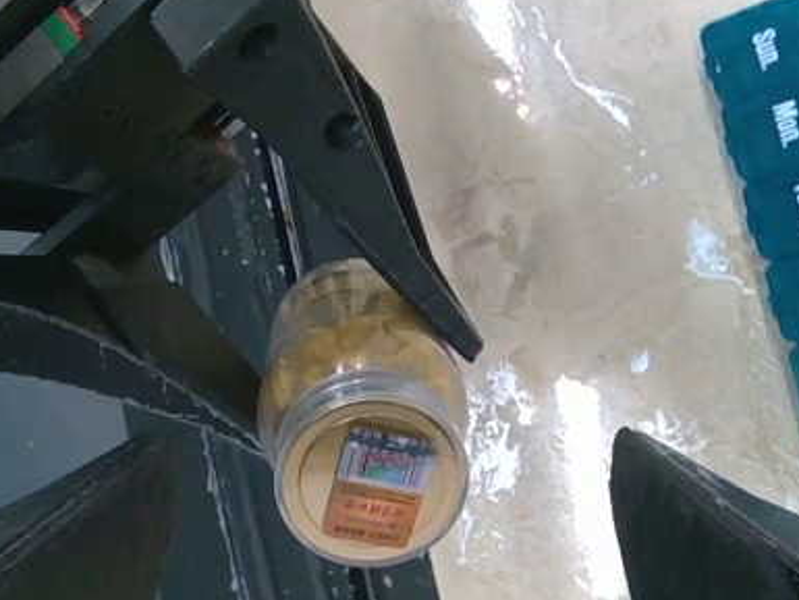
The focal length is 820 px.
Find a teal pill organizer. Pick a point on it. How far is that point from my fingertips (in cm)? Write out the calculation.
Where the fingertips would meet: at (390, 449), depth ≈ 14.9 cm
Teal pill organizer: at (777, 42), depth ≈ 27.2 cm
Ahead = object depth − fingertip depth = 27.2 − 14.9 = 12.3 cm
Right of the fingertips ≈ 12.9 cm
Down from the fingertips ≈ -12.1 cm
Total distance = √(ahead² + right² + down²) = √(12.3² + 12.9² + (-12.1)²) = 21.5 cm
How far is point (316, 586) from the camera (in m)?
0.384
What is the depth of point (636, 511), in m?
0.134
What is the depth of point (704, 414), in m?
0.311
